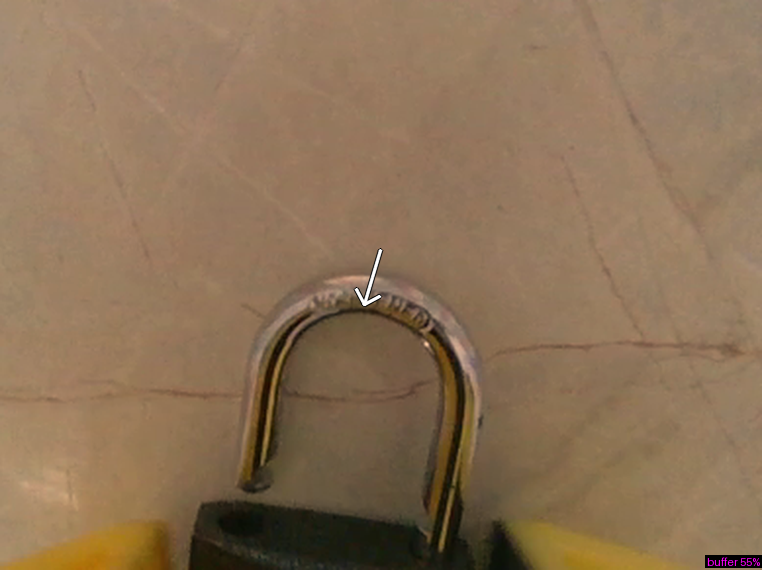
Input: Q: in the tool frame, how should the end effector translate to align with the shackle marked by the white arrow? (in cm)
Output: 0.4 cm right / 3.1 cm up
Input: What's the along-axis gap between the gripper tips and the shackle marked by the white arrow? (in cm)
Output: ~0.8 cm
